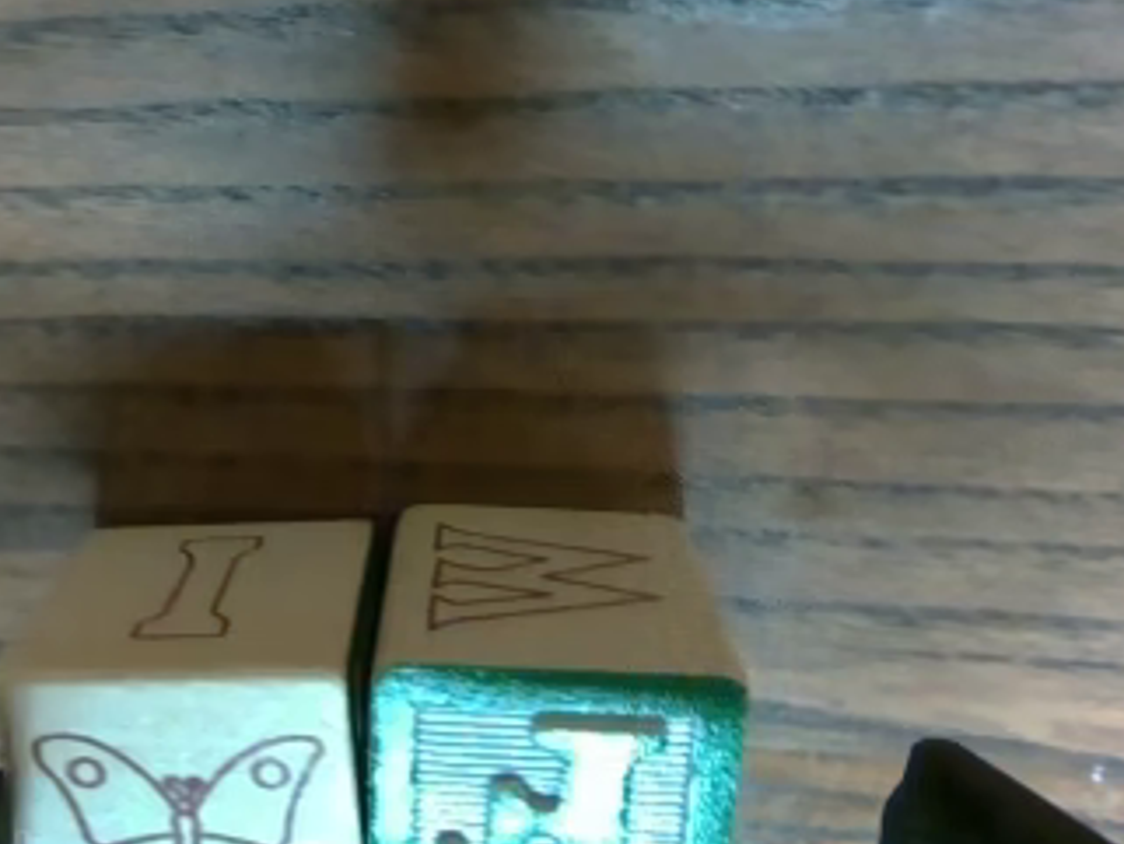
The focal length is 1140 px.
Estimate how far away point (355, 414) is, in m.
0.116
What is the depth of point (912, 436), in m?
0.113
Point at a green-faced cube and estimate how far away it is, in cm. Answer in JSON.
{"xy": [558, 698], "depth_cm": 9.1}
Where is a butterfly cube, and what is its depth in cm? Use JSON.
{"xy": [176, 663], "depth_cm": 9.5}
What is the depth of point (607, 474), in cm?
11.6
